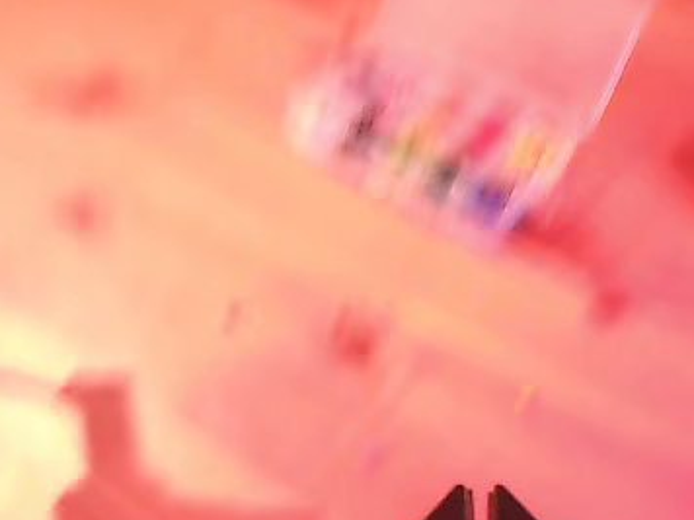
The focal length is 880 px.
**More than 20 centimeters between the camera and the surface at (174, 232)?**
Yes

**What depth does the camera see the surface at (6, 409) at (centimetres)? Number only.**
36.8

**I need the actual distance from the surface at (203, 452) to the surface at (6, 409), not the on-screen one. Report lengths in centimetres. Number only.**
8.7

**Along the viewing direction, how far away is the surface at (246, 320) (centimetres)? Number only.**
36.8

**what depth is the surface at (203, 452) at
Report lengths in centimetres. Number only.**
33.6

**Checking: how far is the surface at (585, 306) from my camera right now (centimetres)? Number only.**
33.6

